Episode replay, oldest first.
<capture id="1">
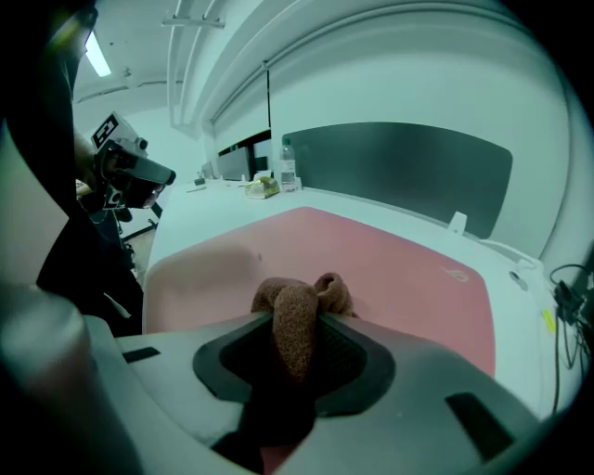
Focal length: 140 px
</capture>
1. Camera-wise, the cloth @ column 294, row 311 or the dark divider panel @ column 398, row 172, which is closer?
The cloth.
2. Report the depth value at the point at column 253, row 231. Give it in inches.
That's 10.9 inches.
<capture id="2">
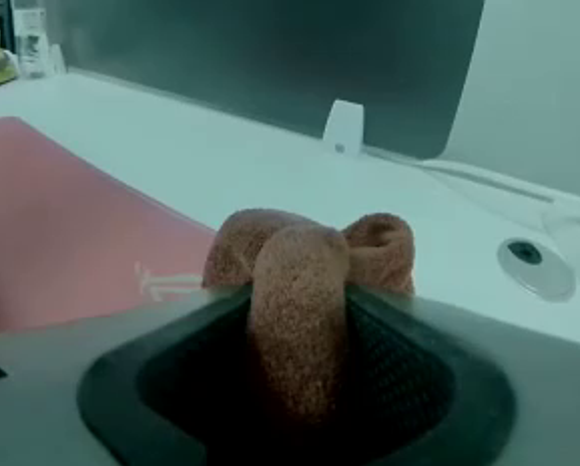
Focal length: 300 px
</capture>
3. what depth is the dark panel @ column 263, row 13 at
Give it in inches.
10.0 inches.
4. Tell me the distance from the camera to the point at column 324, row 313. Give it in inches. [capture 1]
Close to 3.8 inches.
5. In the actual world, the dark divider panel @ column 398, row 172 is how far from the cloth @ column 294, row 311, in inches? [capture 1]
My estimate is 17.3 inches.
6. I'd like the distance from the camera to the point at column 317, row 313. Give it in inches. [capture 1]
About 3.8 inches.
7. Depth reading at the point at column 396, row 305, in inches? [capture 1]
About 5.0 inches from the camera.
